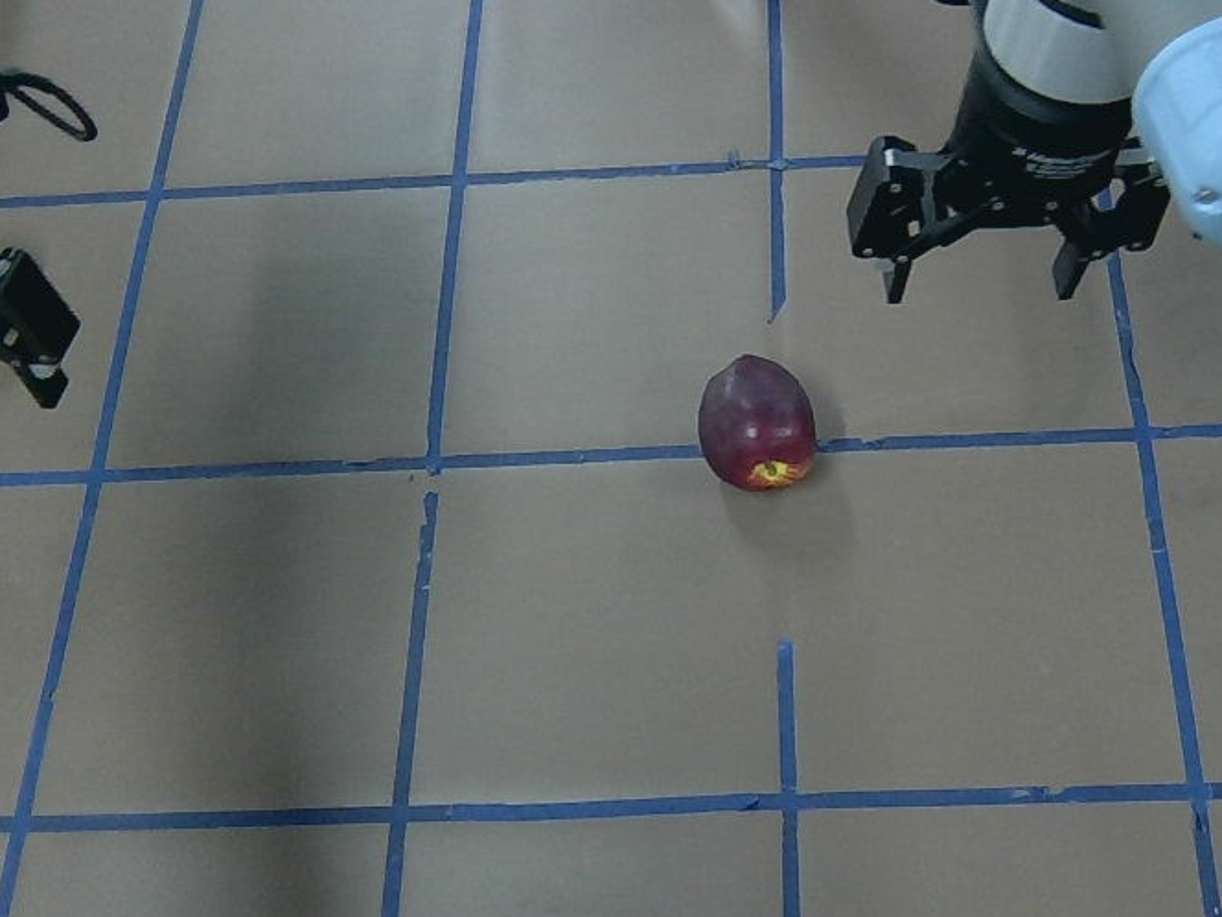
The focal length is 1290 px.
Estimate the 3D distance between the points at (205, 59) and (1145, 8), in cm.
89.9
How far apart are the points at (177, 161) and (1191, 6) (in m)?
0.870
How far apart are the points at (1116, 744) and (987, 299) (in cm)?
32.3
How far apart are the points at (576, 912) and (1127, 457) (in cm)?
46.0
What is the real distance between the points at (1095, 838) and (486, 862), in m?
0.366
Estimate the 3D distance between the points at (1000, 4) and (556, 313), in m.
0.504
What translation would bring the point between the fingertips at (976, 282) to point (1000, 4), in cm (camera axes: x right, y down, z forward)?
-2.2, -8.3, -17.9
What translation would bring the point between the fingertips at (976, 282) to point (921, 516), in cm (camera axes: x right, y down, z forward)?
-0.6, 13.1, 17.5
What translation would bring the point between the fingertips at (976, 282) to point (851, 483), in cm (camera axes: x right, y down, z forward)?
-5.2, 10.9, 18.6
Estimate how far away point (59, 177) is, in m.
1.020
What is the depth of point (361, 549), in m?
0.872
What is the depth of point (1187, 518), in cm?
84.5
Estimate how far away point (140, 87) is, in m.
1.047
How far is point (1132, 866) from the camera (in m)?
0.760
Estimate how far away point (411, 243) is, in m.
0.975
